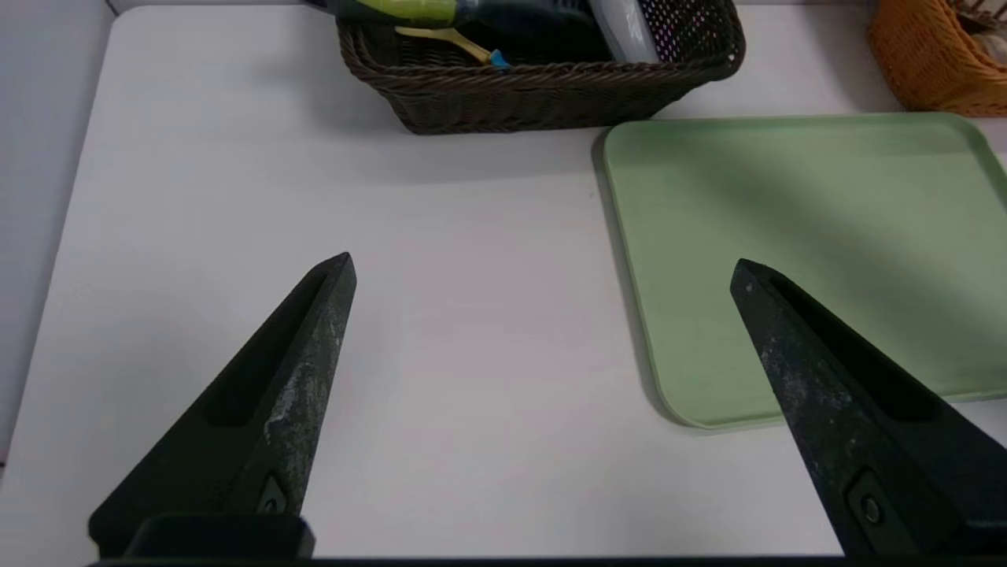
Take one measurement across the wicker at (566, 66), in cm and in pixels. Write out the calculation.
True size ~ 28.3 cm
Endpoints: (362, 80), (743, 55)
Size in the image = sqrt((743 - 362)**2 + (80 - 55)**2) = 382 px
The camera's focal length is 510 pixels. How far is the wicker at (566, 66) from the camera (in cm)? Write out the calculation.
Distance from the camera = focal length * true size / size in the image = 510 * 28.3 / 382 = 37.8 cm
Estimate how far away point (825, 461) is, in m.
0.090
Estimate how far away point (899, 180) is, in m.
0.468
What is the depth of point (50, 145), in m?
0.376
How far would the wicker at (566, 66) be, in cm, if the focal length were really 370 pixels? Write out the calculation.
Distance from the camera = focal length * true size / size in the image = 370 * 28.3 / 382 = 27.4 cm
